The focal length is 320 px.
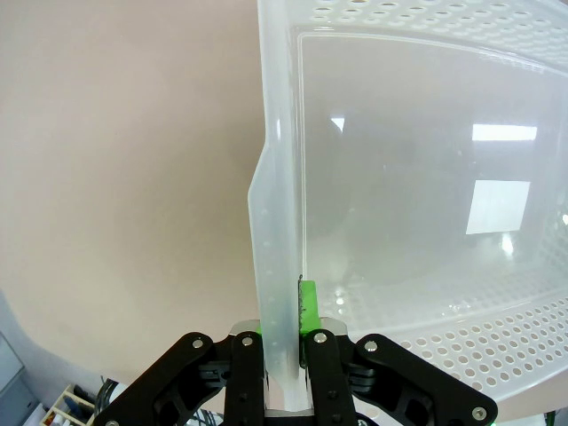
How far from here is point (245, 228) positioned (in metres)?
0.247

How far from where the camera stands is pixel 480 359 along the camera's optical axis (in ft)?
0.582

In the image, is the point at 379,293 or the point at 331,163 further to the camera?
the point at 379,293

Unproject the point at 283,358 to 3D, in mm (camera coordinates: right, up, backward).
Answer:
(0, -53, -113)

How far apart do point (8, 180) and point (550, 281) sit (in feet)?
1.967

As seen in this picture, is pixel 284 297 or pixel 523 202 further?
pixel 523 202

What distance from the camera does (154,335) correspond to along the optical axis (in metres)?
0.328

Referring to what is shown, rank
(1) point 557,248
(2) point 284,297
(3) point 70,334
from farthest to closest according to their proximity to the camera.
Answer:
1. (3) point 70,334
2. (1) point 557,248
3. (2) point 284,297

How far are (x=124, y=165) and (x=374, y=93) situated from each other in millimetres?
203

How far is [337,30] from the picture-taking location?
17.1 cm

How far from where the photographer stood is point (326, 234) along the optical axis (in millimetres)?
235

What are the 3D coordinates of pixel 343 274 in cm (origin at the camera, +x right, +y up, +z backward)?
(4.6, -4.5, -24.7)

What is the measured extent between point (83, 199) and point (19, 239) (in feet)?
0.565

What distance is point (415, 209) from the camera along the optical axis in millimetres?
221

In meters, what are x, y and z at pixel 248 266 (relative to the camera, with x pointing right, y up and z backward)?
(-0.029, -0.040, -0.261)

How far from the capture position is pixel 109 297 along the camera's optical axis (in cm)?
32.0

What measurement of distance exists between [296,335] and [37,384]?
4.688 metres

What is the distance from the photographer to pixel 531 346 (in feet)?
0.557

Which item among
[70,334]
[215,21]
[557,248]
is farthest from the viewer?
[70,334]

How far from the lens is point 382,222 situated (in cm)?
22.7

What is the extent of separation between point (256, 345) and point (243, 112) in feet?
0.516

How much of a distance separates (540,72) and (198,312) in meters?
0.358

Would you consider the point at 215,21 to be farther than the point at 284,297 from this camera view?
Yes
